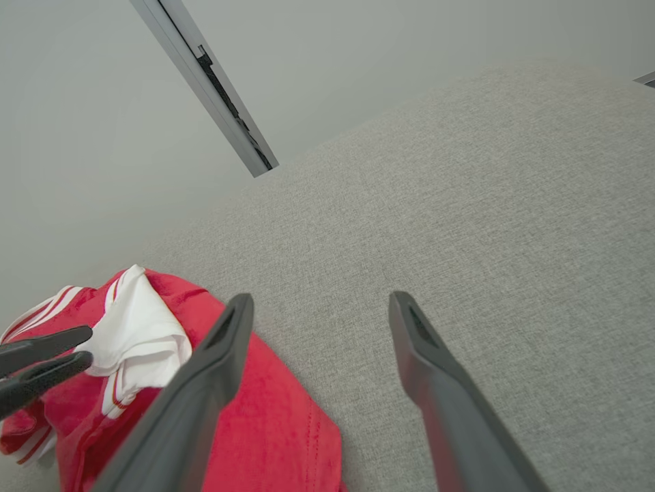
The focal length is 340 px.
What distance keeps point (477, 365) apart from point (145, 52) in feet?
2.326

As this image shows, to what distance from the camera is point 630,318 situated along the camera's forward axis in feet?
0.509

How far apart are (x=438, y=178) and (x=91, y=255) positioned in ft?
2.844

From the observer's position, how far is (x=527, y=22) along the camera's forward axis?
2.146 ft

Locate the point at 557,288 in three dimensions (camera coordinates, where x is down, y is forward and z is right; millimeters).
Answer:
(22, 179, 121)

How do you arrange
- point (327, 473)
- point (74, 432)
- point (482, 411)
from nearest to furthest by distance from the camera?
1. point (482, 411)
2. point (327, 473)
3. point (74, 432)

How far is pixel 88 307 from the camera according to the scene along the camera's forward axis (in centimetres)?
28.5

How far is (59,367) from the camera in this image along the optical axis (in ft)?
0.539

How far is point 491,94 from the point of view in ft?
1.162

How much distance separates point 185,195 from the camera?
30.05 inches

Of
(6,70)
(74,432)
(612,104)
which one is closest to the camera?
(74,432)

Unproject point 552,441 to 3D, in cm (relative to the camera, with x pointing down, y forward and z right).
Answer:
(8.2, 13.6, 9.5)

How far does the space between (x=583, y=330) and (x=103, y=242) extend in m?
0.929

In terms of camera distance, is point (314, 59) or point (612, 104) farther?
point (314, 59)

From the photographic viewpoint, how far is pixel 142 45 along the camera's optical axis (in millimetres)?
592

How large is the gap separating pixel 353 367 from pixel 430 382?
0.129 metres

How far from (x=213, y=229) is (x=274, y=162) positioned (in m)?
0.407

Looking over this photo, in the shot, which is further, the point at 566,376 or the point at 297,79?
the point at 297,79

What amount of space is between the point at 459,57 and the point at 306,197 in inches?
20.94

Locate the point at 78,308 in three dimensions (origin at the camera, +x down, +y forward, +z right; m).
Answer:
(0.056, 0.291, -0.226)

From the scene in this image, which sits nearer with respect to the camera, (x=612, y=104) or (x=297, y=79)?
(x=612, y=104)

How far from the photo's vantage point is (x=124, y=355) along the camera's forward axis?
220mm

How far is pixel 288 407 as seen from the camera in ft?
0.583
